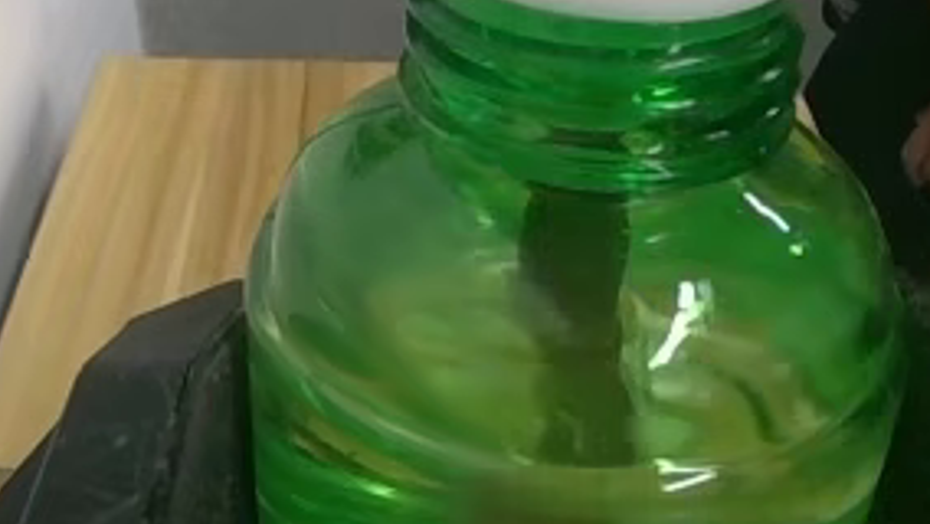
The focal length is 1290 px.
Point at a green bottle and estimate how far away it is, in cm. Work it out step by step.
Position in the image: (574, 302)
Endpoints: (251, 320), (892, 284)
Apparent size = √((892 - 251)² + (320 - 284)²) = 642 px
Actual size ≈ 3.9 cm
Depth = focal length · actual size / apparent size = 1290 · 3.9 / 642 = 7.8 cm
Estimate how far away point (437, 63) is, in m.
0.073
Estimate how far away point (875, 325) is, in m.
0.077
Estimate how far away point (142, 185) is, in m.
0.470
